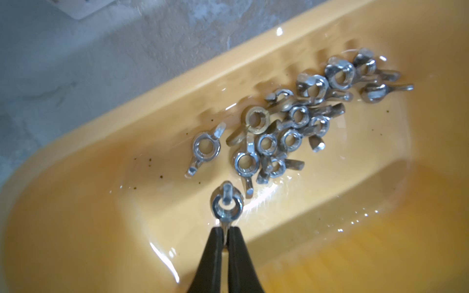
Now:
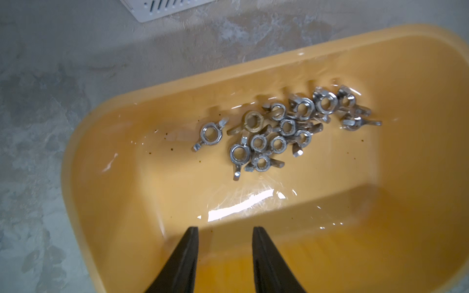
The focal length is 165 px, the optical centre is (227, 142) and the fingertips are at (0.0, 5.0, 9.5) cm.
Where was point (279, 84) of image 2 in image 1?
[282, 65]
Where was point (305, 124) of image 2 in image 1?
[322, 109]
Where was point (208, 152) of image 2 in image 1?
[207, 170]
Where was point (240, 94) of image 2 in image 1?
[235, 88]
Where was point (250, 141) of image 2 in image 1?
[257, 144]
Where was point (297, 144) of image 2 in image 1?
[316, 136]
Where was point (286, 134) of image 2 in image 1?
[298, 125]
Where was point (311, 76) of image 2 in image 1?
[319, 45]
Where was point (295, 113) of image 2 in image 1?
[307, 98]
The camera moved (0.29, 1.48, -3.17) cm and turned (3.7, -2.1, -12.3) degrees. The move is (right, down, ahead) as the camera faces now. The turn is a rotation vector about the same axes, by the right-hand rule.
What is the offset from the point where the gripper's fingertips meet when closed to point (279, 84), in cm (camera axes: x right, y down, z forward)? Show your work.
In image 1: (282, 65)
Lens distortion: small
With the camera's turn undone = (282, 65) rotated by (-3.7, 2.1, 12.3) degrees = (301, 90)
Disparity in x = 301 - 279 = 22 px
Pixels from centre = 301 - 227 = 74 px
Depth = (focal length * move right - pixels from centre * move ahead) / disparity = (165 * 0.29 - 74 * (-3.17)) / 22 = (47.85 - (-234.58)) / 22 = 282.43 / 22 = 12.8 cm
Right of the camera ≈ 4.1 cm
Down from the camera ≈ -4.2 cm
Offset = (right, down, depth) - fingertips = (4.1, -4.2, 12.8) - (0.0, 5.0, 9.5) = (4.1, -9.2, 3.3) cm
If I closed now, would that point be between the fingertips? no
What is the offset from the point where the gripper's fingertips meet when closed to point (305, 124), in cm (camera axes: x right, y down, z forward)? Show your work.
In image 1: (322, 109)
Lens distortion: small
With the camera's turn undone = (322, 109) rotated by (-3.7, 2.1, 12.3) degrees = (333, 141)
Disparity in x = 333 - 305 = 28 px
Pixels from centre = 333 - 227 = 106 px
Depth = (focal length * move right - pixels from centre * move ahead) / disparity = (165 * 0.29 - 106 * (-3.17)) / 28 = (47.85 - (-336.02)) / 28 = 383.87 / 28 = 13.7 cm
Right of the camera ≈ 6.6 cm
Down from the camera ≈ -1.4 cm
Offset = (right, down, depth) - fingertips = (6.6, -1.4, 13.7) - (0.0, 5.0, 9.5) = (6.6, -6.4, 4.2) cm
If I closed now, would that point be between the fingertips? no
